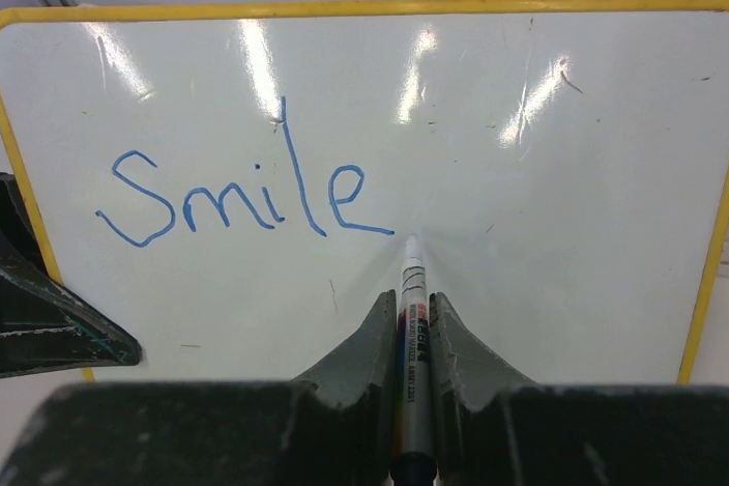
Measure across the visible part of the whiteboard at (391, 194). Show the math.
Physical size ≈ 33.9 cm
Opposite edges: (27, 192), (721, 197)
Size in the image = √((721 - 27)² + (197 - 192)²) = 694 px
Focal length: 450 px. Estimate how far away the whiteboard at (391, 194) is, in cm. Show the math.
Depth = focal length · physical size / size in the image = 450 · 33.9 / 694 = 22.0 cm
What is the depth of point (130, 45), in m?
0.196
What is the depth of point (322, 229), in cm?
22.4
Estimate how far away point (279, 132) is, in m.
0.207
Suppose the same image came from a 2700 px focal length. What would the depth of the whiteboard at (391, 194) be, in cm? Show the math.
Depth = focal length · physical size / size in the image = 2700 · 33.9 / 694 = 131.9 cm
